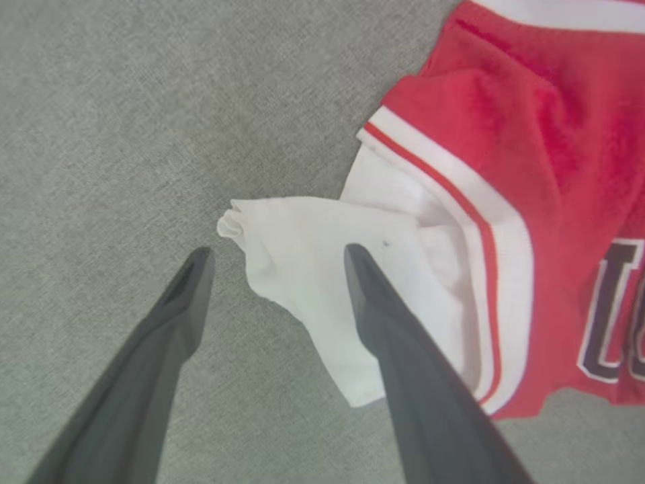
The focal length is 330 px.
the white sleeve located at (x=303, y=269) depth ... 0.131 m
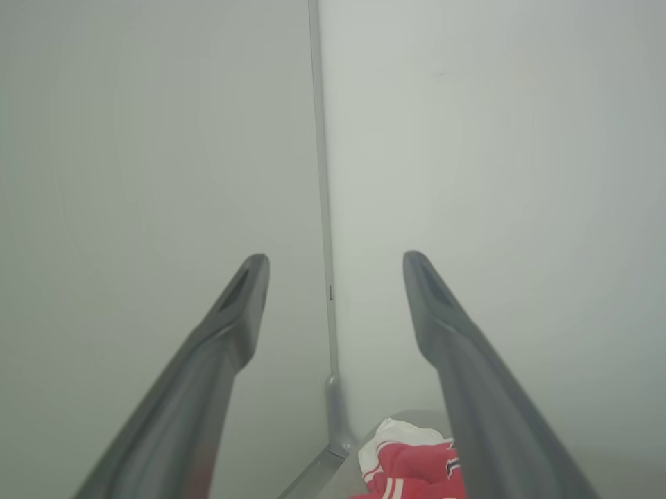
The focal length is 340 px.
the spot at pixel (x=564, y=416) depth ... 0.591 m
